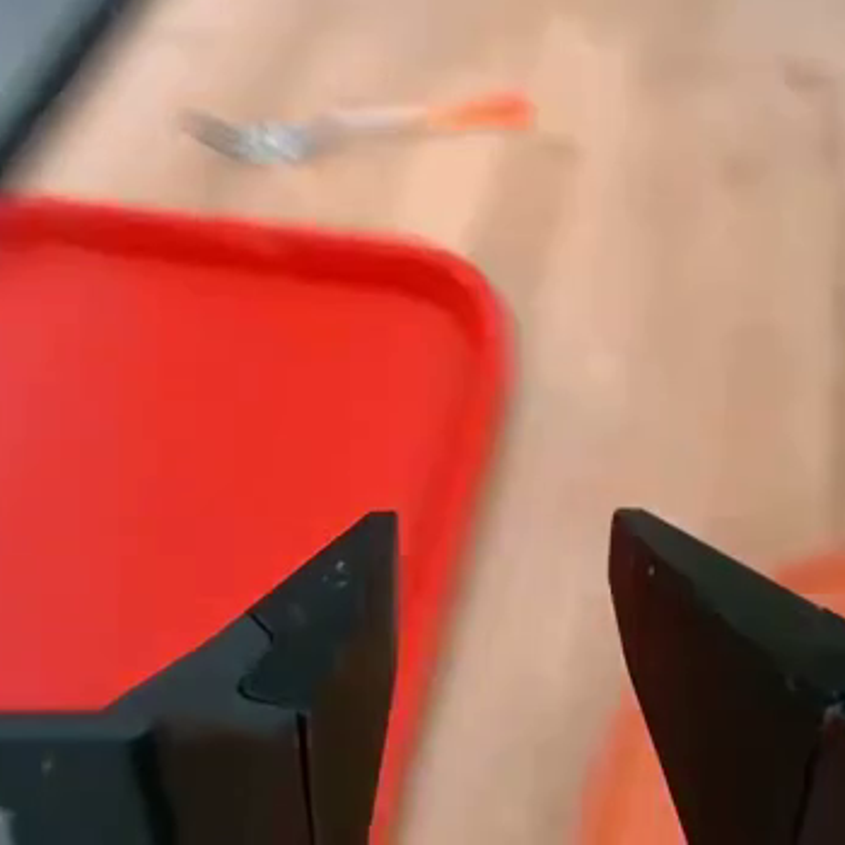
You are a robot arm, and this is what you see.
The axial distance from the jaws to the tray at pixel 119,399 is 11.5in.
Relative to my fingers, the tray at pixel 119,399 is on my left.
